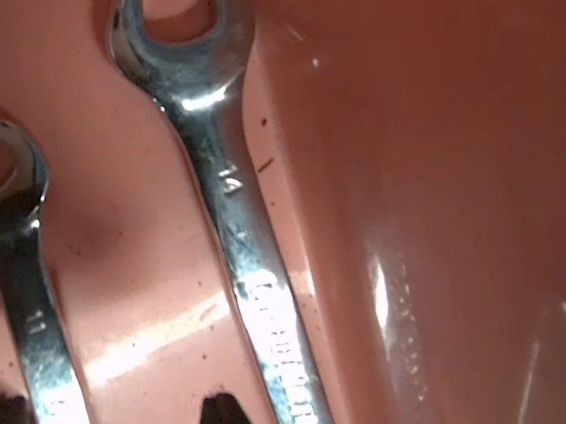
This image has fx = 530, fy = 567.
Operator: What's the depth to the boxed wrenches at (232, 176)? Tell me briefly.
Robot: That's 11.5 centimeters.
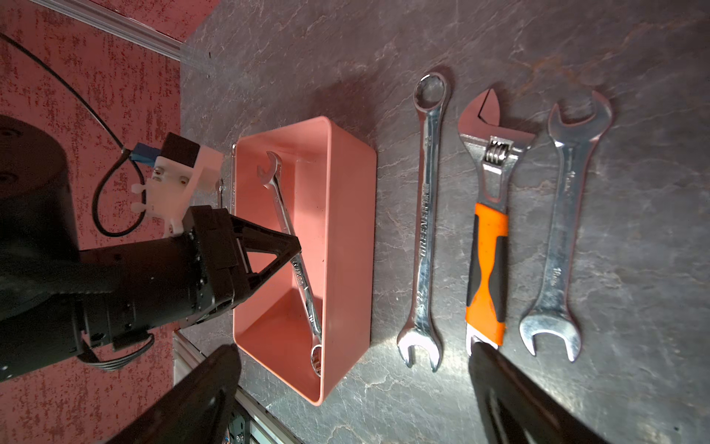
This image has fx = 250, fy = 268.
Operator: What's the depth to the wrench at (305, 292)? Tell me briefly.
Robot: That's 26.3 centimeters.
